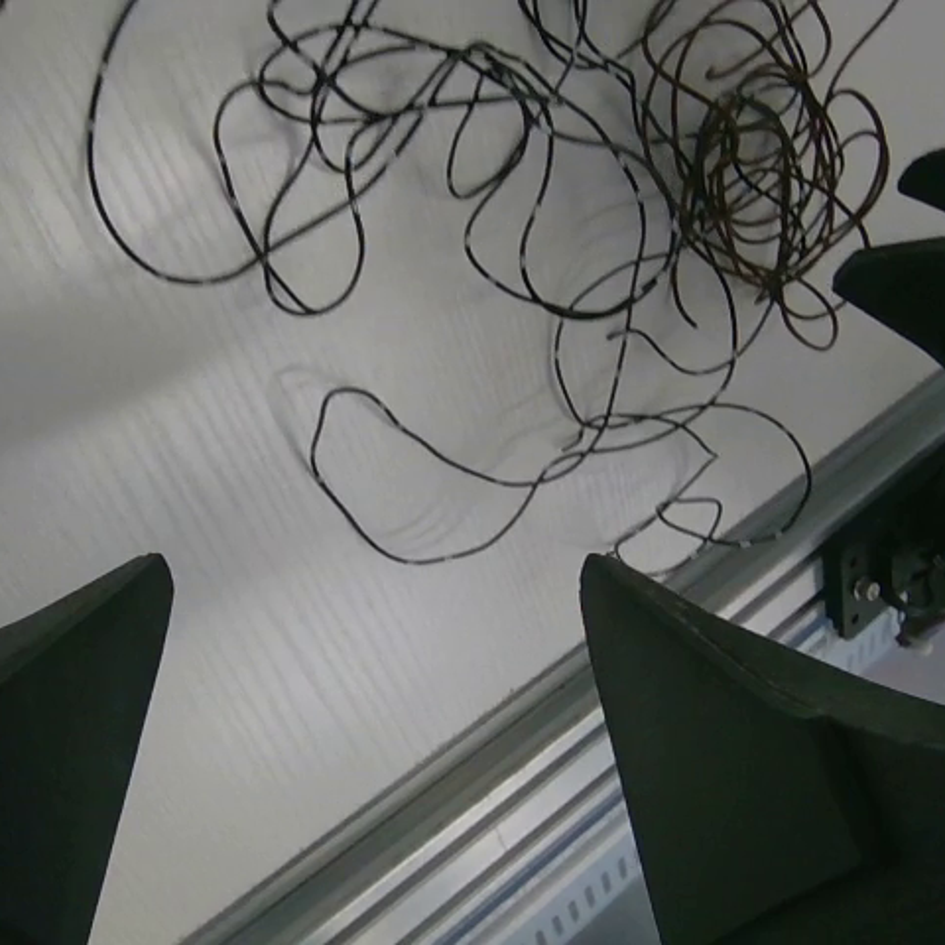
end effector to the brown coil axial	20.0cm.
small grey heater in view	No.
